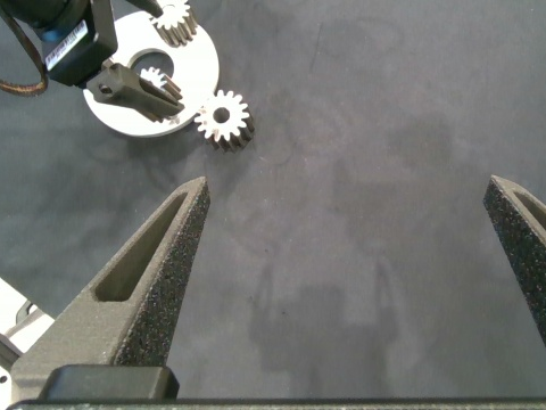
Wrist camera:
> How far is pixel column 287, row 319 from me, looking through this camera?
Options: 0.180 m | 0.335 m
0.335 m
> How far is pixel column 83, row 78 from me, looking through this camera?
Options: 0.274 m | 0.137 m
0.274 m
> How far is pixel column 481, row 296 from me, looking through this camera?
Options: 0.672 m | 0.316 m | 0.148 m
0.316 m
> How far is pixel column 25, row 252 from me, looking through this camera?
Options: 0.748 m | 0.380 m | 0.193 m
0.380 m
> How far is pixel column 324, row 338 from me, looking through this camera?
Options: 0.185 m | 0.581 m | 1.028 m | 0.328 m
0.328 m
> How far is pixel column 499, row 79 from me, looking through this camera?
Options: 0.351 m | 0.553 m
0.351 m
